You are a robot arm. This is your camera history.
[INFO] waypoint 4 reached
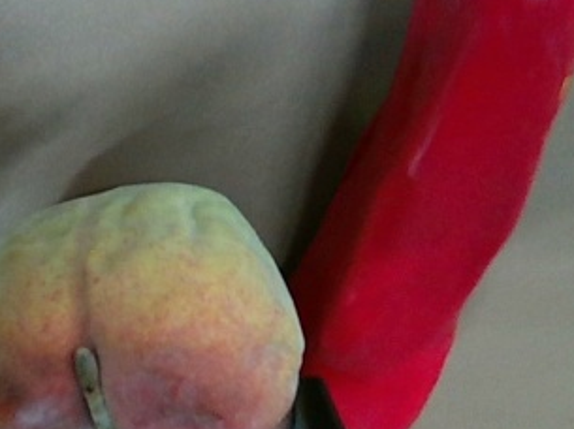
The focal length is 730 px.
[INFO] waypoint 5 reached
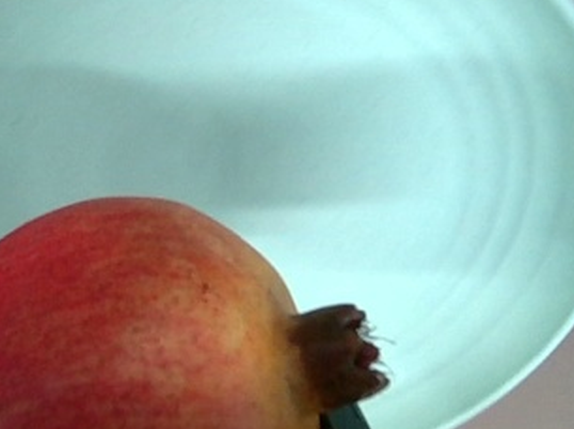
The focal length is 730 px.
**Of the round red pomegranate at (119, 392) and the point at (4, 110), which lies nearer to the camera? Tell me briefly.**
The round red pomegranate at (119, 392) is nearer the lens.

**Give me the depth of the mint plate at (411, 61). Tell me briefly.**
I'd estimate 19.5 centimeters.

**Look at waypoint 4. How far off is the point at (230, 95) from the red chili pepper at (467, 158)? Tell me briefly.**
Roughly 5.5 centimeters in a straight line.

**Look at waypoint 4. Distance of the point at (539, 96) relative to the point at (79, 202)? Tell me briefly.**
approx 8.9 centimeters

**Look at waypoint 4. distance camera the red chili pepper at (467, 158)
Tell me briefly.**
I'd say 14.3 centimeters.

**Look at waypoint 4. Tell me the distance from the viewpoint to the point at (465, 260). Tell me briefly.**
I'd say 15.6 centimeters.

